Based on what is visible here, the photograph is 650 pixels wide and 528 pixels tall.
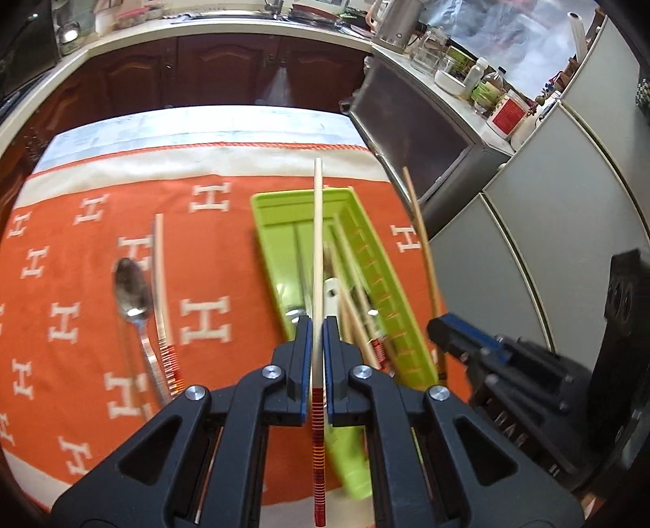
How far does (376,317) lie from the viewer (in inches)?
10.23

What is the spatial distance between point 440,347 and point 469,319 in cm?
55.5

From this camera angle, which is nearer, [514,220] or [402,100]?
[514,220]

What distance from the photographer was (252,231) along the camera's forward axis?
0.275 meters

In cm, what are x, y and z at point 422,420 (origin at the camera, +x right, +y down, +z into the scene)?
(3.4, 5.4, 6.4)

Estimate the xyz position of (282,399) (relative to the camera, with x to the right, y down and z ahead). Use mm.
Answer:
(-12, 47, 73)

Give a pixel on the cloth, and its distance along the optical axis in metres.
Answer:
(211, 260), 0.244 metres

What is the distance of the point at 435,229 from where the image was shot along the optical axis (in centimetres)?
75.3

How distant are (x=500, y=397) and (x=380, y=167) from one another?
398 mm

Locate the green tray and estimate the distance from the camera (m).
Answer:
(368, 240), 0.270 m

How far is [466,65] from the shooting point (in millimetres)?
617

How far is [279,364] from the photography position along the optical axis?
0.088 metres

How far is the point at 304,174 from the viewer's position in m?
0.343

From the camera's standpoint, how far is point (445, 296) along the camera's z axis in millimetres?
663

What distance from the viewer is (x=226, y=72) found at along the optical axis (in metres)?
0.675

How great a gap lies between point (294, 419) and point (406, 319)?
185 mm

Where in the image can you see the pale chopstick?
(317, 244)

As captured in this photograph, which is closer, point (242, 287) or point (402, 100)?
point (242, 287)

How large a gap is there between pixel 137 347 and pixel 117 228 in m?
0.143

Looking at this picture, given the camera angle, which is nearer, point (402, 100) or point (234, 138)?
point (234, 138)
